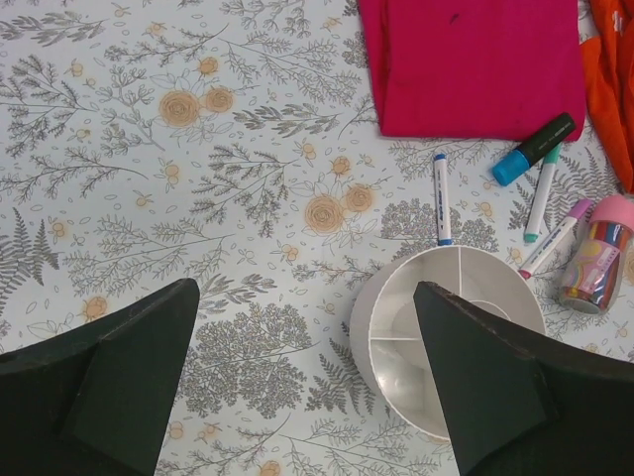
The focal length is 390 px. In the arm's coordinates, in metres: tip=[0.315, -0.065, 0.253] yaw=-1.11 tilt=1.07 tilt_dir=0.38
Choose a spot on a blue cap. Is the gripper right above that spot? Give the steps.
Blue cap: at (513, 164)
Where the gripper would land: (270, 303)
Error right in the image ≈ 0.255 m
Error up in the image ≈ 0.149 m
Image right, in the arm's axes = (cos(yaw), sin(yaw)) = (cos(-1.11), sin(-1.11)) = (0.445, -0.896)
Image up, in the arm's axes = (-sin(yaw), cos(yaw)) = (0.896, 0.445)
Move = error right · image right + error up · image up = 0.255 · (0.445, -0.896) + 0.149 · (0.896, 0.445) = (0.247, -0.162) m
New position = tip + move = (0.315, -0.065) + (0.247, -0.162) = (0.562, -0.227) m
Distance to move = √(0.247² + (-0.162)²) = 0.295 m
Lined up (within 0.02 m)? 0.295 ≥ 0.02, so no
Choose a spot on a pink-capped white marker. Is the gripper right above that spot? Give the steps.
Pink-capped white marker: at (538, 257)
Where the gripper would land: (270, 303)
Error right in the image ≈ 0.283 m
Error up in the image ≈ 0.050 m
Image right, in the arm's axes = (cos(yaw), sin(yaw)) = (cos(-1.11), sin(-1.11)) = (0.445, -0.896)
Image up, in the arm's axes = (-sin(yaw), cos(yaw)) = (0.896, 0.445)
Move = error right · image right + error up · image up = 0.283 · (0.445, -0.896) + 0.050 · (0.896, 0.445) = (0.171, -0.231) m
New position = tip + move = (0.315, -0.065) + (0.171, -0.231) = (0.486, -0.296) m
Distance to move = √(0.171² + (-0.231)²) = 0.287 m
Lined up (within 0.02 m)? 0.287 ≥ 0.02, so no
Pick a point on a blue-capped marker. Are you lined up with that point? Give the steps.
Blue-capped marker: at (439, 161)
Where the gripper would land: (270, 303)
Error right in the image ≈ 0.176 m
Error up in the image ≈ 0.152 m
Image right, in the arm's axes = (cos(yaw), sin(yaw)) = (cos(-1.11), sin(-1.11)) = (0.445, -0.896)
Image up, in the arm's axes = (-sin(yaw), cos(yaw)) = (0.896, 0.445)
Move = error right · image right + error up · image up = 0.176 · (0.445, -0.896) + 0.152 · (0.896, 0.445) = (0.215, -0.090) m
New position = tip + move = (0.315, -0.065) + (0.215, -0.090) = (0.530, -0.155) m
Distance to move = √(0.215² + (-0.090)²) = 0.233 m
Lined up (within 0.02 m)? 0.233 ≥ 0.02, so no
